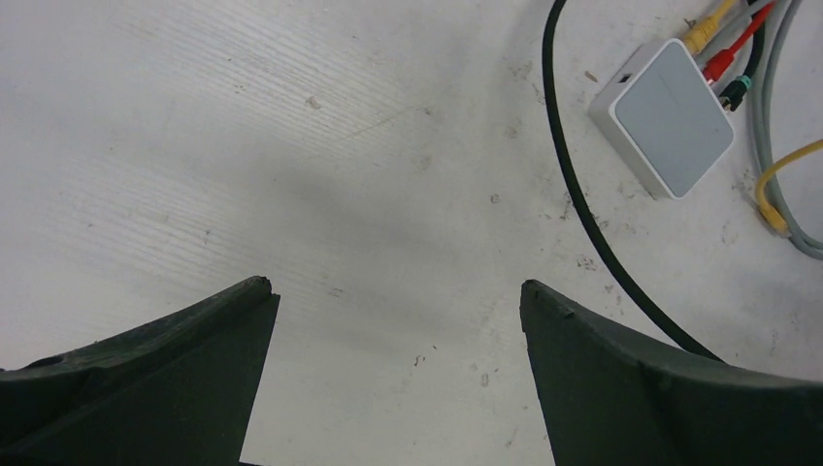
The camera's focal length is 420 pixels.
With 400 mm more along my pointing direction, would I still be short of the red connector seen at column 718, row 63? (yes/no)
no
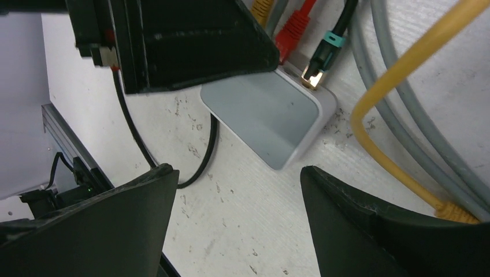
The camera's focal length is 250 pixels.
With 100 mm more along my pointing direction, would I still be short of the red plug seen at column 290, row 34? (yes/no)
no
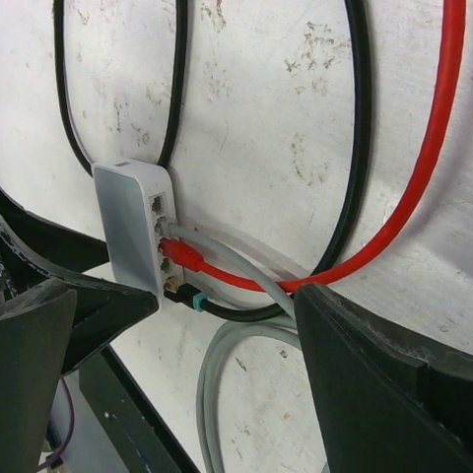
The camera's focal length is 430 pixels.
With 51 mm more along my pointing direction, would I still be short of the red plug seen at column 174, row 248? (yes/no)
yes
